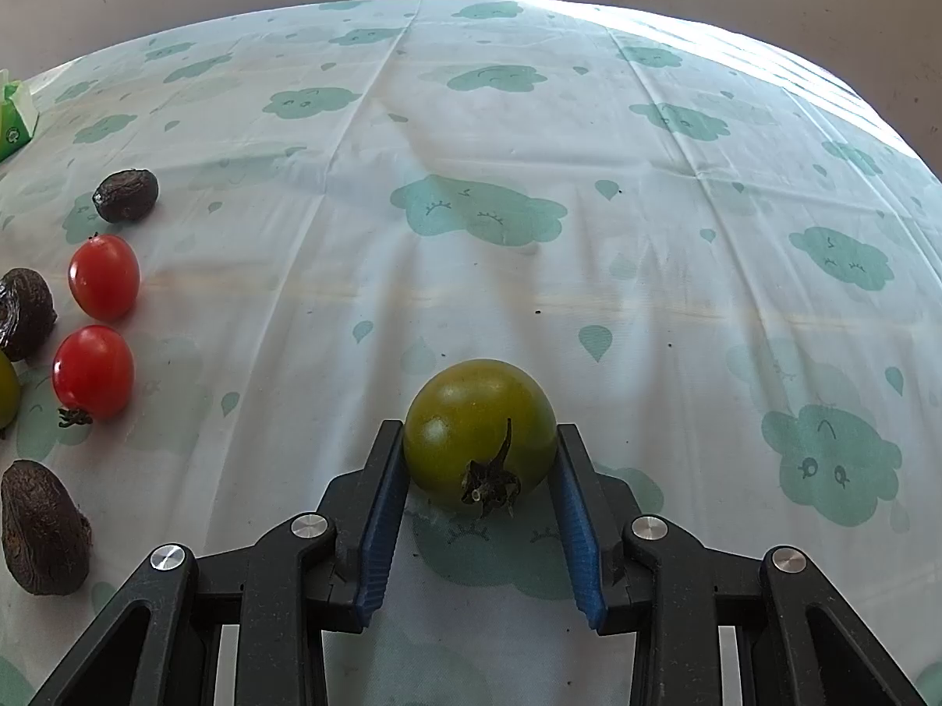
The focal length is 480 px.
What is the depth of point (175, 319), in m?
0.155
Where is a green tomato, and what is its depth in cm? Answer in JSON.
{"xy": [480, 425], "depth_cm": 9.9}
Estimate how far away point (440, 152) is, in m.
0.224
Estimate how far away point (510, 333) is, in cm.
15.5
